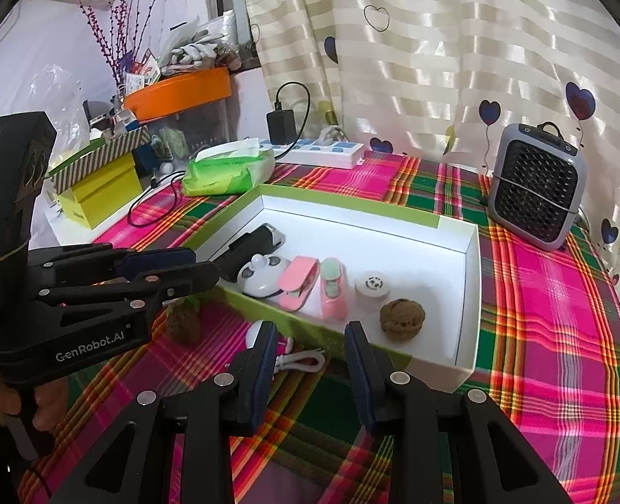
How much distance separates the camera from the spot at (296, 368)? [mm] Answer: 155
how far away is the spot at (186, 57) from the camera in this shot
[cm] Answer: 37.3
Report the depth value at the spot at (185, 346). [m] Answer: 0.176
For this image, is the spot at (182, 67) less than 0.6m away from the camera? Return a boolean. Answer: True
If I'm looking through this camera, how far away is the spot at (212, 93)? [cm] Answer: 47.2
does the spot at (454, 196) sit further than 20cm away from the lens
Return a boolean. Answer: True
